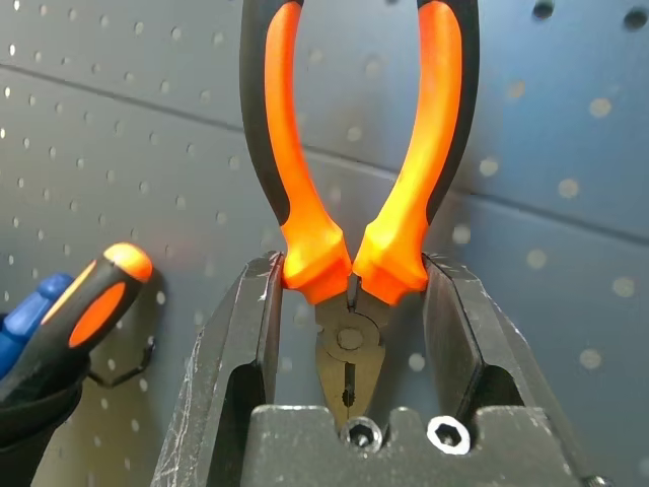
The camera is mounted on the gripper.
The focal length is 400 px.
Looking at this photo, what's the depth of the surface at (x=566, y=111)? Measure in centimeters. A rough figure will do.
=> 13 centimeters.
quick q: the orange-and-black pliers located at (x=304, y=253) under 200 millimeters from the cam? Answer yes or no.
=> Yes.
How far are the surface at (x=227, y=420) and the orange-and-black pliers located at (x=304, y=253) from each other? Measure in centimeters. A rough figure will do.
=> 6 centimeters.
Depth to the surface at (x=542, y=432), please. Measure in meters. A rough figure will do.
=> 0.07 meters.
